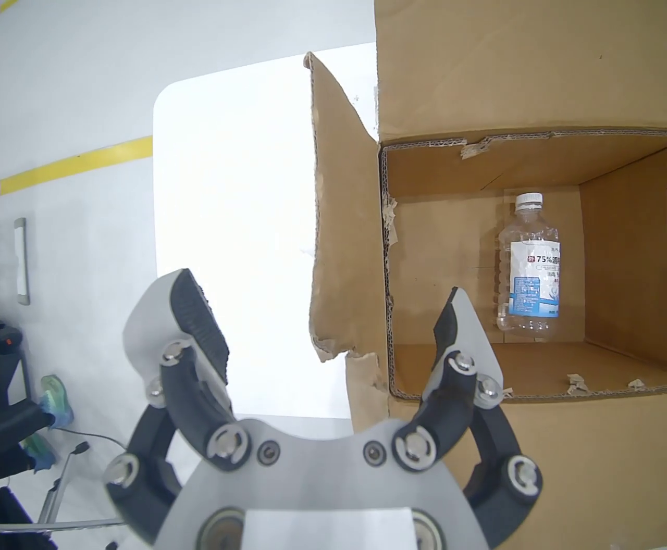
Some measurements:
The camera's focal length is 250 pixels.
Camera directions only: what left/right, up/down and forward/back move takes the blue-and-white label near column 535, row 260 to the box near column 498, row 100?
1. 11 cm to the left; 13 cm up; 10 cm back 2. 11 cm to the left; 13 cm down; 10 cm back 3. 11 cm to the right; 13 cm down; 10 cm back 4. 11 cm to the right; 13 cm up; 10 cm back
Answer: 1.
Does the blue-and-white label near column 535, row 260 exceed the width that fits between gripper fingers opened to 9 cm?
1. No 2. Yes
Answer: 1.
